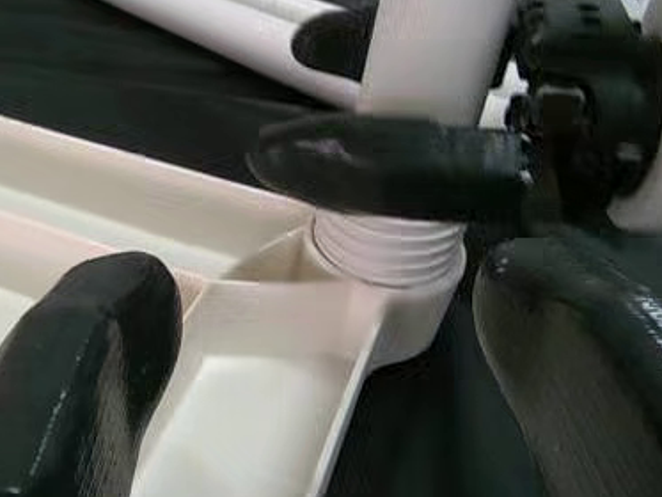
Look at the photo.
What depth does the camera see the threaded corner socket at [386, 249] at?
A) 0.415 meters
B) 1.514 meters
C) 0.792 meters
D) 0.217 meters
D
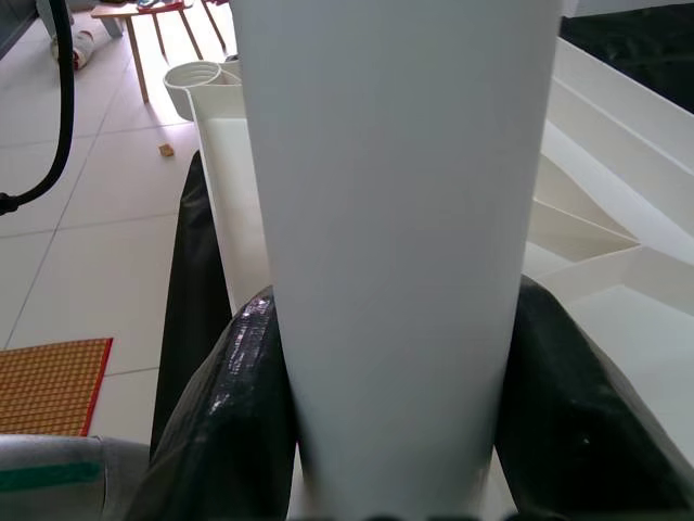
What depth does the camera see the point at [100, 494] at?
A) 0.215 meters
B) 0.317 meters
B
